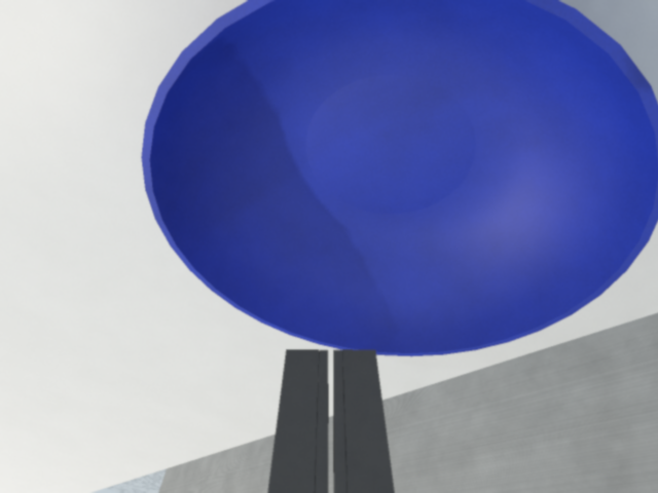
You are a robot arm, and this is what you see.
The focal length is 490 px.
**What distance is the bowl @ (406, 167) from the camera at? Answer in a sentence.**
The camera's distance to the bowl @ (406, 167) comes out to 21.4 centimetres.

**Which of point (636, 15) or point (74, 68) is the shorter distance from the camera? Answer in a sentence.**
Of point (636, 15) and point (74, 68), the camera is closer to point (636, 15).

**For this image, determine the depth of point (577, 55). Answer in a sentence.**
Point (577, 55) has a depth from the camera of 14.5 centimetres.

**Is point (178, 111) less than 7 centimetres from the camera? (yes/no)**
No

